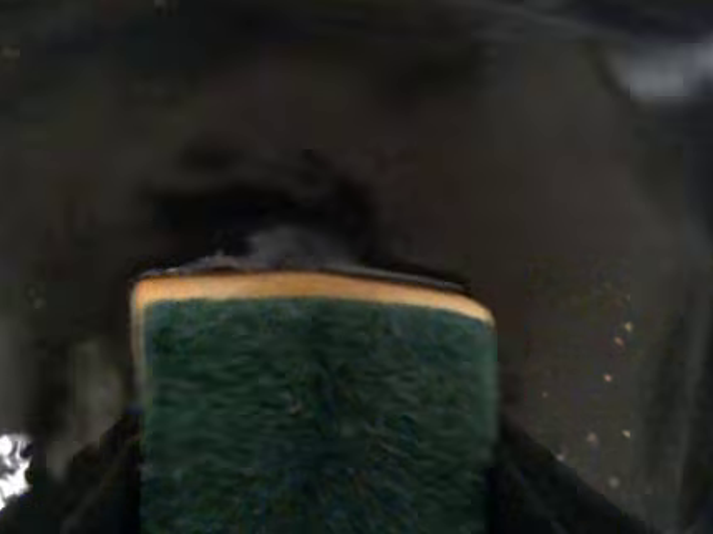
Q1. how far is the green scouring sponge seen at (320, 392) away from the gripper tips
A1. 1.7 cm

